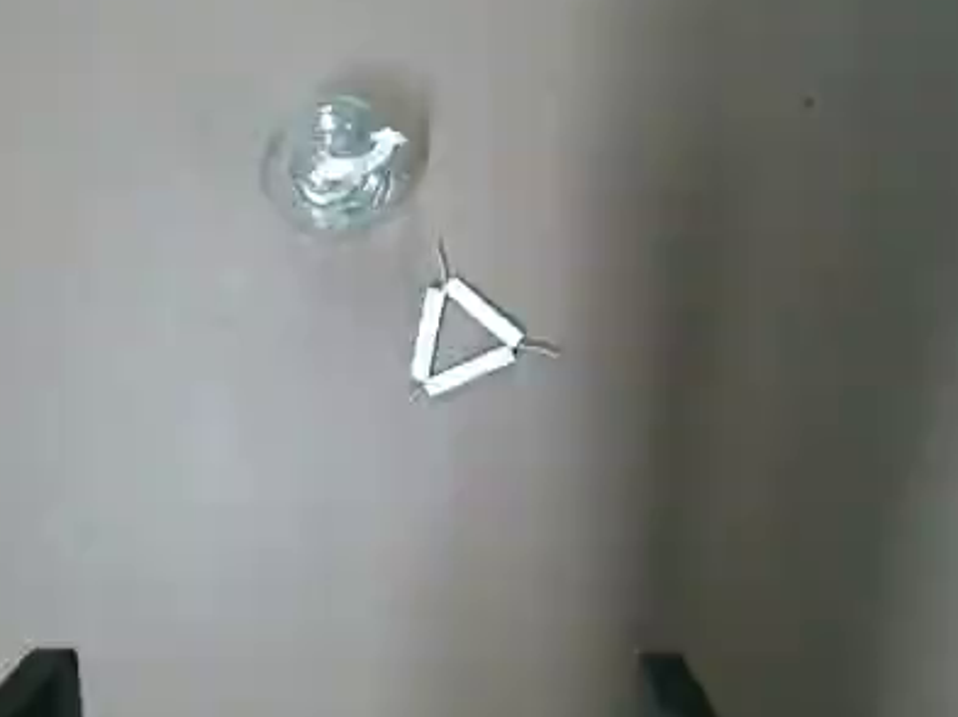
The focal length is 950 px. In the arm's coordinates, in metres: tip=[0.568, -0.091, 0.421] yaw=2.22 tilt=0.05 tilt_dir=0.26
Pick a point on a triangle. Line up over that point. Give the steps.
Triangle: at (435, 335)
Spot straight below the gripper: (424, 323)
Error right in the picture ≈ 0.006 m
Error up in the picture ≈ -0.007 m
Picture right, in the arm's axes = (cos(yaw), sin(yaw)) = (cos(2.22), sin(2.22)) = (-0.605, 0.797)
Picture up, in the arm's axes = (-sin(yaw), cos(yaw)) = (-0.797, -0.605)
Move = error right × picture right + error up × picture up = 0.006 × (-0.605, 0.797) + (-0.007) × (-0.797, -0.605) = (0.002, 0.009) m
New position = tip + move = (0.568, -0.091) + (0.002, 0.009) = (0.570, -0.082) m
Length of the move = √(0.002² + 0.009²) = 0.009 m
Lined up already (within 0.02 m)? 0.009 < 0.02, so yes
